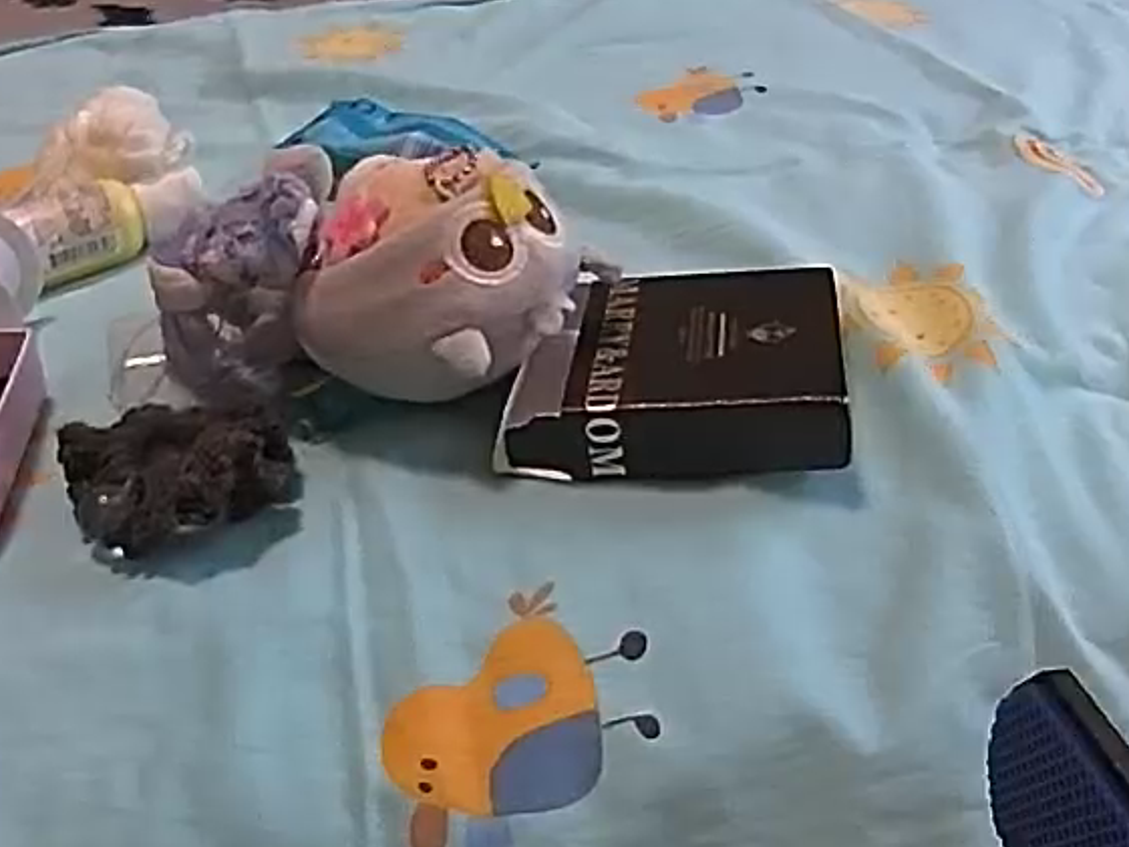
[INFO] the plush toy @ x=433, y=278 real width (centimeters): 6.6
